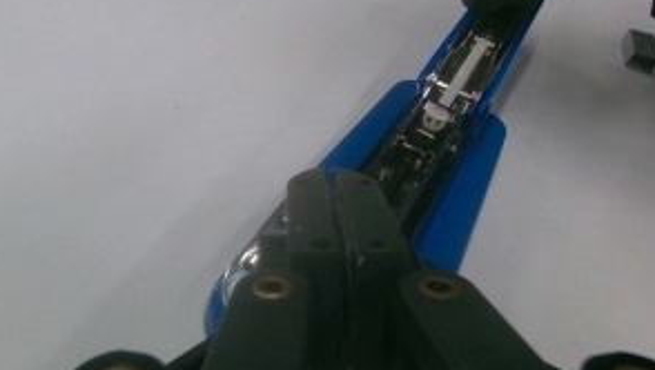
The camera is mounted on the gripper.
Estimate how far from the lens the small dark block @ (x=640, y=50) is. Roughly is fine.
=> 25 centimetres
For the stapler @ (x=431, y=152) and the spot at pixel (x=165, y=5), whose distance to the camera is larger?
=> the spot at pixel (x=165, y=5)
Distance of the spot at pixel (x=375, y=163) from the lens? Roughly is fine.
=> 14 centimetres
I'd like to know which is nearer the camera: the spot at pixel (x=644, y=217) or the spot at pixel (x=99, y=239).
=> the spot at pixel (x=99, y=239)
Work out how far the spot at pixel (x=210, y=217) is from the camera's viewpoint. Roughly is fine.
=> 15 centimetres
